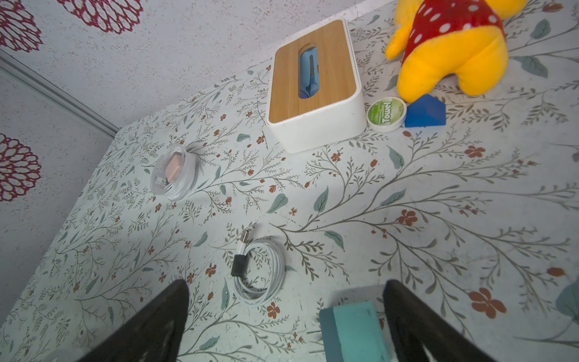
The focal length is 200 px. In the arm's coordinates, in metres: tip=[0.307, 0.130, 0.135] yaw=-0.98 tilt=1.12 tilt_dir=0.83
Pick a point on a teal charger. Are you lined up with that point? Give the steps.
Teal charger: pixel (354, 331)
Going straight down, the gripper lands at: (341, 307)
Offset right in the picture ≈ 0.008 m
Offset up in the picture ≈ -0.015 m
Picture right, in the arm's axes = (cos(yaw), sin(yaw)) = (cos(-0.98), sin(-0.98)) = (0.557, -0.830)
Picture up, in the arm's axes = (-sin(yaw), cos(yaw)) = (0.830, 0.557)
Move = offset right × picture right + offset up × picture up = 0.008 × (0.557, -0.830) + (-0.015) × (0.830, 0.557) = (-0.008, -0.015) m
Goal = tip + move = (0.307, 0.130) + (-0.008, -0.015) = (0.299, 0.115) m
Distance to move = √((-0.008)² + (-0.015)²) = 0.017 m
Lined up (within 0.02 m)? 0.017 < 0.02, so yes
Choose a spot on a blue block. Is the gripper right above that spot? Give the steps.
Blue block: pixel (424, 111)
Going straight down, the gripper lands at: (341, 307)
Offset right in the picture ≈ 0.120 m
Offset up in the picture ≈ 0.177 m
Picture right, in the arm's axes = (cos(yaw), sin(yaw)) = (cos(-0.98), sin(-0.98)) = (0.557, -0.830)
Picture up, in the arm's axes = (-sin(yaw), cos(yaw)) = (0.830, 0.557)
Move = offset right × picture right + offset up × picture up = 0.120 × (0.557, -0.830) + 0.177 × (0.830, 0.557) = (0.214, -0.001) m
Goal = tip + move = (0.307, 0.130) + (0.214, -0.001) = (0.521, 0.129) m
Distance to move = √(0.214² + (-0.001)²) = 0.214 m
Lined up (within 0.02 m)? 0.214 ≥ 0.02, so no
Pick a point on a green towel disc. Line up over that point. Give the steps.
Green towel disc: pixel (387, 112)
Going straight down, the gripper lands at: (341, 307)
Offset right in the picture ≈ 0.085 m
Offset up in the picture ≈ 0.196 m
Picture right, in the arm's axes = (cos(yaw), sin(yaw)) = (cos(-0.98), sin(-0.98)) = (0.557, -0.830)
Picture up, in the arm's axes = (-sin(yaw), cos(yaw)) = (0.830, 0.557)
Move = offset right × picture right + offset up × picture up = 0.085 × (0.557, -0.830) + 0.196 × (0.830, 0.557) = (0.210, 0.039) m
Goal = tip + move = (0.307, 0.130) + (0.210, 0.039) = (0.517, 0.169) m
Distance to move = √(0.210² + 0.039²) = 0.214 m
Already lined up (within 0.02 m)? 0.214 ≥ 0.02, so no
